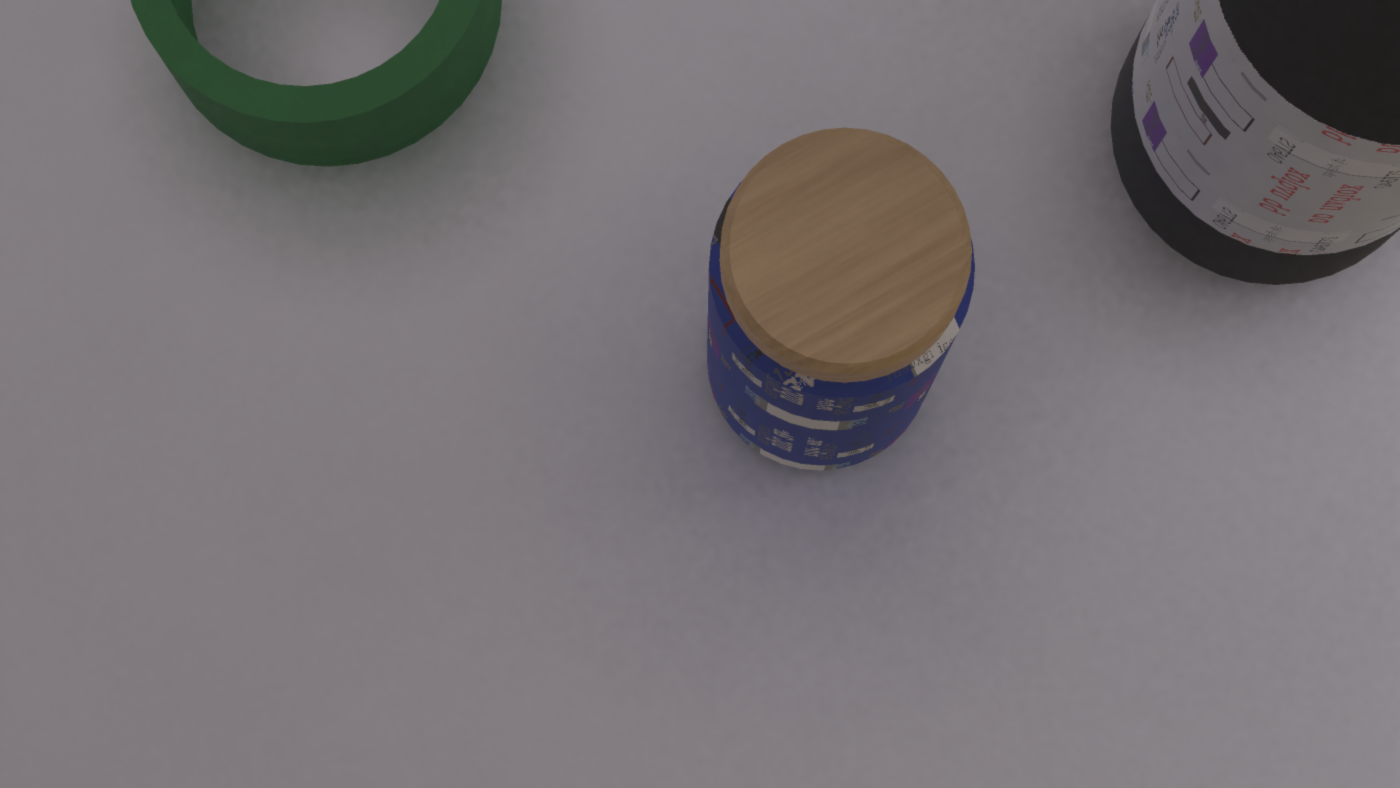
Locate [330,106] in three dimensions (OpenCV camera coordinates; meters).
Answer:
(-0.095, -0.074, 0.739)

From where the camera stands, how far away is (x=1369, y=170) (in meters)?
0.651

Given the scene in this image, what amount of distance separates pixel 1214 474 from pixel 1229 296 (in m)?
0.049

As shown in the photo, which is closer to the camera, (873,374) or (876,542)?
(873,374)

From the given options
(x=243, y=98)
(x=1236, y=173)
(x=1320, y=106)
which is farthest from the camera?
(x=243, y=98)

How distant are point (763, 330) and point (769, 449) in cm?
12.8

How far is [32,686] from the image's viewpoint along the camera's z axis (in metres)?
0.763

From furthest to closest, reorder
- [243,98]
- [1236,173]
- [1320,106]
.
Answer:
[243,98], [1236,173], [1320,106]

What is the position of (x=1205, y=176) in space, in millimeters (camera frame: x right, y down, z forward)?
(125, -54, 712)

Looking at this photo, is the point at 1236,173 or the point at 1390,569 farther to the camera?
the point at 1390,569

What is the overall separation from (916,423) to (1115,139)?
3.73 inches

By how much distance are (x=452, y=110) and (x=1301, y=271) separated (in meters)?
0.233

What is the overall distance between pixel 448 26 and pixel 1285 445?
9.83 inches

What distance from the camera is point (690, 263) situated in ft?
2.563

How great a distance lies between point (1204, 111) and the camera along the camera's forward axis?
2.229 ft

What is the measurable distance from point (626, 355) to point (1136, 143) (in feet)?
0.483

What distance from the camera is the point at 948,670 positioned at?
76.4 centimetres

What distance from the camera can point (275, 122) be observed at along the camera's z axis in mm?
740

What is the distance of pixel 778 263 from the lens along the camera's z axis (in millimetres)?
629

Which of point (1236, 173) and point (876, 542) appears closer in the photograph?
point (1236, 173)

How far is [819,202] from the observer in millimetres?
631

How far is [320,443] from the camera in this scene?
2.538 feet

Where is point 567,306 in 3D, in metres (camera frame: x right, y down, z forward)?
(-0.036, -0.024, 0.779)
